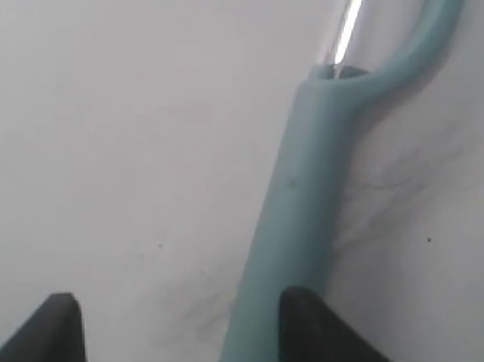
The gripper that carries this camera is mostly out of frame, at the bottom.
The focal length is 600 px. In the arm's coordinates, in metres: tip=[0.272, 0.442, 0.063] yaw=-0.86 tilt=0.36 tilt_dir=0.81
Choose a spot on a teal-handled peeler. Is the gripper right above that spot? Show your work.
Teal-handled peeler: pixel (296, 227)
Where the gripper would land: (179, 297)
Error right in the picture ≈ 0.028 m
Error up in the picture ≈ 0.022 m
Picture right, in the arm's axes = (cos(yaw), sin(yaw)) = (cos(-0.86), sin(-0.86)) = (0.652, -0.758)
Picture up, in the arm's axes = (-sin(yaw), cos(yaw)) = (0.758, 0.652)
Move = error right × picture right + error up × picture up = 0.028 × (0.652, -0.758) + 0.022 × (0.758, 0.652) = (0.035, -0.007) m
New position = tip + move = (0.272, 0.442) + (0.035, -0.007) = (0.307, 0.435) m
Distance to move = √(0.035² + (-0.007)²) = 0.036 m
Lined up (within 0.02 m)? 0.036 ≥ 0.02, so no
